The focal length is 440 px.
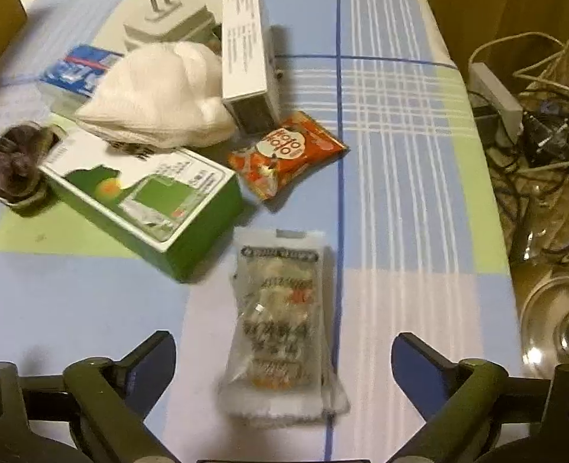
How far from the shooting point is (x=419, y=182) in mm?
251

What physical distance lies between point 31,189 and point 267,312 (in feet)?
0.571

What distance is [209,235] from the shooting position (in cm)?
22.6

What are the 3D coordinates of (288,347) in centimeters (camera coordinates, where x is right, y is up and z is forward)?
(0.2, -4.8, 17.9)

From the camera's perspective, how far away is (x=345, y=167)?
26.0 cm

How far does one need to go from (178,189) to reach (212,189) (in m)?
0.018

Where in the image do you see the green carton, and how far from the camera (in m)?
(147, 203), 0.215 m

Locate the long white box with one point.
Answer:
(246, 54)

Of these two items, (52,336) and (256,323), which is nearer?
(256,323)

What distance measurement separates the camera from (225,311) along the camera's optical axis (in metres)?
0.216

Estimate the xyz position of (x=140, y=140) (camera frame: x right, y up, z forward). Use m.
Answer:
(-0.077, 0.049, 0.224)

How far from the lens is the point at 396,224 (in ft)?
0.776

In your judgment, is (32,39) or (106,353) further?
(32,39)

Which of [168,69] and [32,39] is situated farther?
[32,39]

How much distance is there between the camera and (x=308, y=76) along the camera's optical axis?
0.306 metres

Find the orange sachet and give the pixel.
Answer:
(286, 161)

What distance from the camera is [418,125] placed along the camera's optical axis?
27.6 centimetres

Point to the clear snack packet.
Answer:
(283, 327)

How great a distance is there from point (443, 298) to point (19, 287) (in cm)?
23.9

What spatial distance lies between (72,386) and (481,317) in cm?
18.9

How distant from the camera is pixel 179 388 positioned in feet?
0.641
